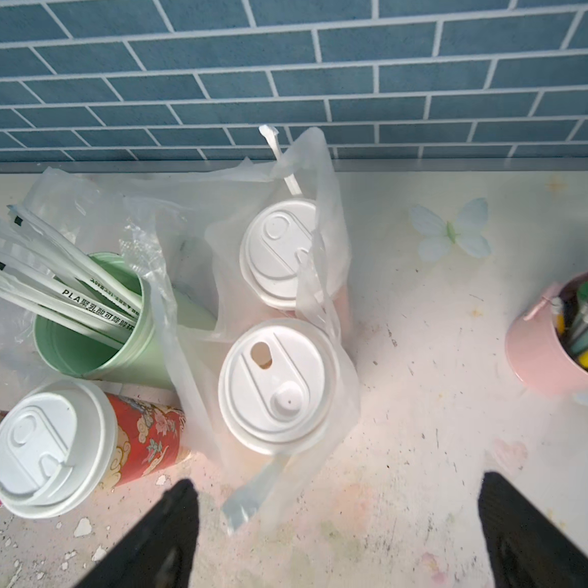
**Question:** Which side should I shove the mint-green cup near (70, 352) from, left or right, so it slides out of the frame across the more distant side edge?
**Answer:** Left.

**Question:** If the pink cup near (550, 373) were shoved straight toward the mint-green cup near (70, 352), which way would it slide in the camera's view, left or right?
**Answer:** Left.

